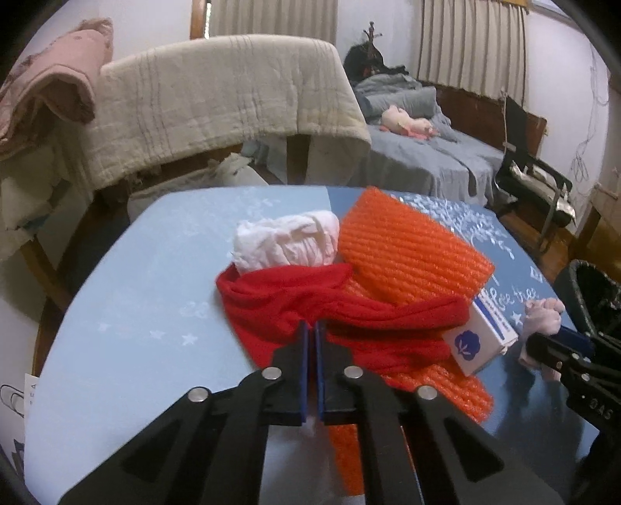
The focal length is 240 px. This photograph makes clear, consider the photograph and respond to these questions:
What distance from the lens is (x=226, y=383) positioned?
0.124 m

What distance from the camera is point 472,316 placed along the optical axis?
0.112 m

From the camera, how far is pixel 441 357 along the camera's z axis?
11.3cm

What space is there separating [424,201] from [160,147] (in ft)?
1.670

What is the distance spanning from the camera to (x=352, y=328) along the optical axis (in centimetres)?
12.5

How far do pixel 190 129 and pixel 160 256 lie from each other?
1.125 feet

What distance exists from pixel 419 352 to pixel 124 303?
22.9 centimetres

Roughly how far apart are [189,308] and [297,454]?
0.129 meters

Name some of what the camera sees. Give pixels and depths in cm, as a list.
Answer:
- red cloth (310, 299): 13.3 cm
- white box (479, 342): 10.4 cm

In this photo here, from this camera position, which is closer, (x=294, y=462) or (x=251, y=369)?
(x=294, y=462)

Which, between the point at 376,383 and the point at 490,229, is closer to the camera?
the point at 376,383

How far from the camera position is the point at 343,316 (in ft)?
0.405

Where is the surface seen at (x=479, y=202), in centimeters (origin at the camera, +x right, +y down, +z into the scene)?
(90.1, -32.9, 100.5)

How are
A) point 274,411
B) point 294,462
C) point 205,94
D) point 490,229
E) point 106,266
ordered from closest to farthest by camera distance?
1. point 274,411
2. point 294,462
3. point 106,266
4. point 490,229
5. point 205,94

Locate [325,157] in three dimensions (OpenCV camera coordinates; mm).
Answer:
(40, -283, 584)

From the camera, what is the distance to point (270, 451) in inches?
3.78

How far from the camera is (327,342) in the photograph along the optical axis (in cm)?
9.9

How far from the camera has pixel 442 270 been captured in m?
0.130
